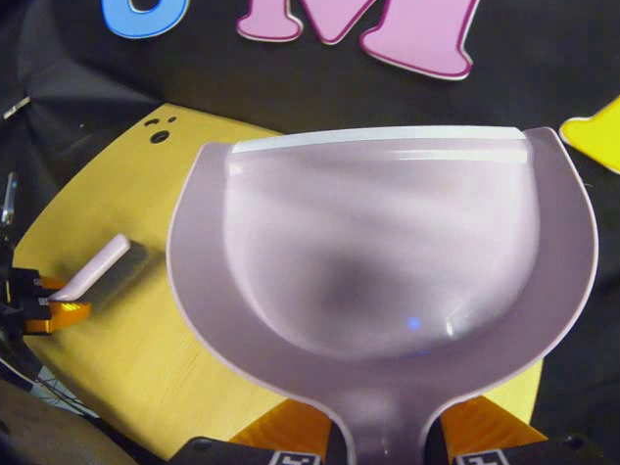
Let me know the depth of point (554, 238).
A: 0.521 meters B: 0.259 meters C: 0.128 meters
C: 0.128 meters
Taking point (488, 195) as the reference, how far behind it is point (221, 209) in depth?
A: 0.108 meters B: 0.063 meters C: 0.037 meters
C: 0.037 meters
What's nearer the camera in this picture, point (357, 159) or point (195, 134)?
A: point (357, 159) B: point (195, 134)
A: point (357, 159)
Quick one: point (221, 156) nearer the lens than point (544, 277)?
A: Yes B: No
B: No
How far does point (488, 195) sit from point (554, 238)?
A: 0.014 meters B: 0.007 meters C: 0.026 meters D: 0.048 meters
D: 0.048 meters
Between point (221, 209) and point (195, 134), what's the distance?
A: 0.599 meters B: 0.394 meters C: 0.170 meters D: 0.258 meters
A: 0.599 meters
